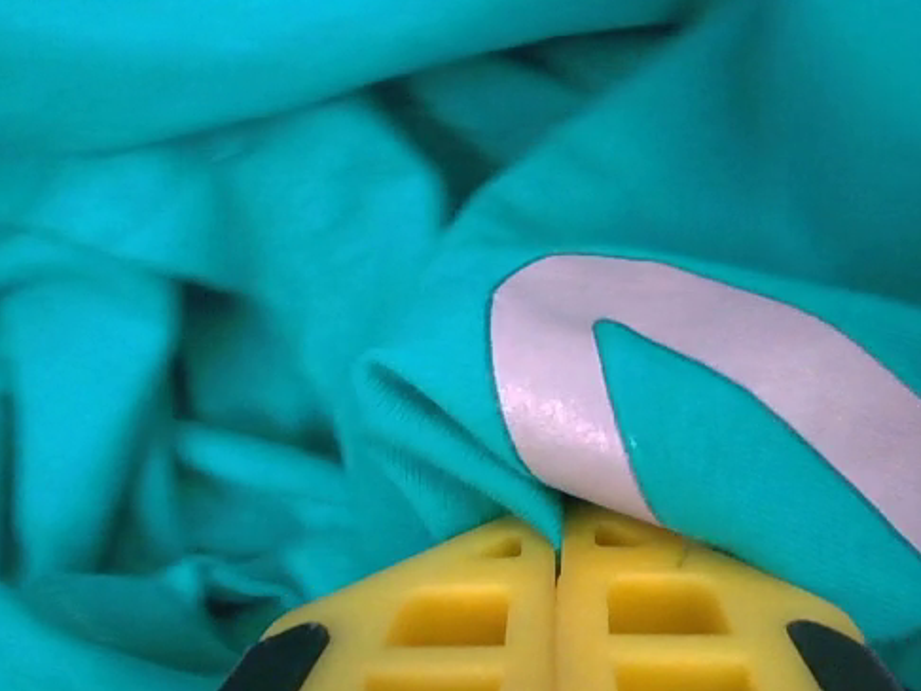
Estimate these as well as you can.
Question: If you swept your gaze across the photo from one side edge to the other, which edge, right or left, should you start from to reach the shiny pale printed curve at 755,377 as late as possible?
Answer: Left

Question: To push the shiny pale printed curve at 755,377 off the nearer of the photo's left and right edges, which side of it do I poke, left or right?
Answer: Left

